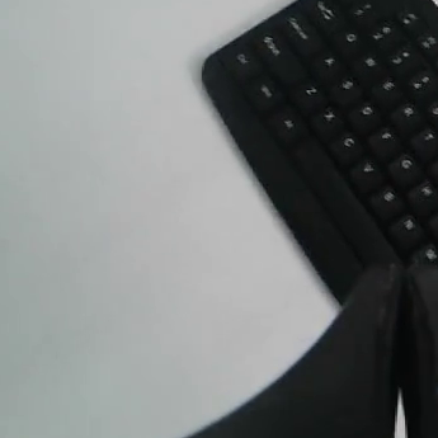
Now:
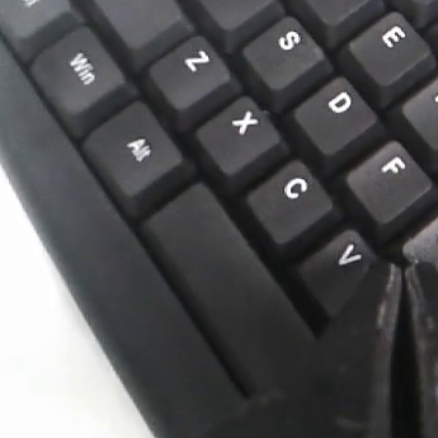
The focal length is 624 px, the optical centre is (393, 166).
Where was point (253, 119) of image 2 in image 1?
[332, 115]
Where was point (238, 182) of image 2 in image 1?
[326, 138]
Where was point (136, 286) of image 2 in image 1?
[285, 175]
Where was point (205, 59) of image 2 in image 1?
[314, 90]
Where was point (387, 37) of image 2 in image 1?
[386, 86]
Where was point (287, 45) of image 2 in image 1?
[346, 86]
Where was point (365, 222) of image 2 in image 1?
[373, 156]
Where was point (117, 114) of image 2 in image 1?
[279, 110]
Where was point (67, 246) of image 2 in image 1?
[258, 160]
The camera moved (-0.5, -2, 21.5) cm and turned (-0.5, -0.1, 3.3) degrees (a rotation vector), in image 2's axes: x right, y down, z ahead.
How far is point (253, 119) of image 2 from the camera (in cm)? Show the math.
Same point in image 1: (332, 115)
Lens distortion: small
With the camera's turn undone = (332, 115) rotated by (0.5, 0.1, -3.3) degrees = (330, 113)
Shift in x = 330 − 253 = 77 px
Pixels from centre = 330 − 393 = -63 px
Depth = (focal length × move right − pixels from centre × move ahead) / shift = (624 × (-0.5) − (-63) × 21.5) / 77 = (-312 − (-1354.5)) / 77 = 1042.5 / 77 = 13.5 cm
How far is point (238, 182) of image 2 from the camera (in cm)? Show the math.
Same point in image 1: (326, 138)
Lens distortion: small
With the camera's turn undone = (326, 138) rotated by (0.5, 0.1, -3.3) degrees = (325, 136)
Shift in x = 325 − 238 = 87 px
Pixels from centre = 325 − 393 = -68 px
Depth = (focal length × move right − pixels from centre × move ahead) / shift = (624 × (-0.5) − (-68) × 21.5) / 87 = (-312 − (-1462)) / 87 = 1150 / 87 = 13.2 cm
